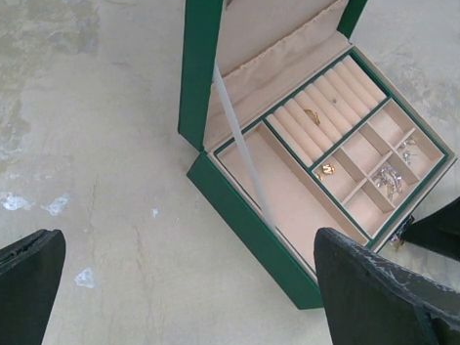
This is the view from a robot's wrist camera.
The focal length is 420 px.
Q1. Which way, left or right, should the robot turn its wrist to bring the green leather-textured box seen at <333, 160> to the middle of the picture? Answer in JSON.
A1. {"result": "right"}

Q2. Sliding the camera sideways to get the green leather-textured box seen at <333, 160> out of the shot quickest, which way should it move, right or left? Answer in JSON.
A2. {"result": "left"}

